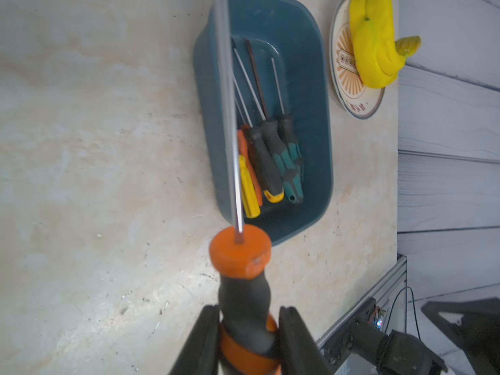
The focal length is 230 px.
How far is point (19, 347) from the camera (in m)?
0.183
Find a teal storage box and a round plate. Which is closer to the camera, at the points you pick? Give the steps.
Teal storage box: at (272, 20), depth ≈ 25.8 cm
Round plate: at (361, 99), depth ≈ 44.7 cm
Compare the depths: 25.8 < 44.7
Closer: teal storage box
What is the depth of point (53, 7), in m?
0.181
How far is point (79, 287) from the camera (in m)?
0.205
